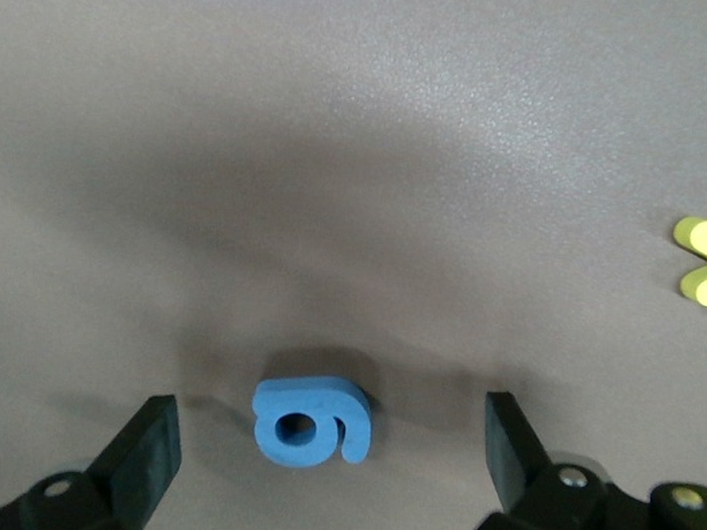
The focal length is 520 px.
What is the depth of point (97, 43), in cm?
14.1
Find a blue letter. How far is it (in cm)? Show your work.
Pixel: (312, 418)
Endpoints: (255, 424), (370, 418)
Size in pixels = √((370 − 255)² + (424 − 418)²) = 115 px
Physical size ≈ 3.3 cm
Distance from the camera = focal length × physical size / size in pixels = 520 × 3.3 / 115 = 14.9 cm
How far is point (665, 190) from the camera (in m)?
0.145
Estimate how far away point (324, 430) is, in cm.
14.7
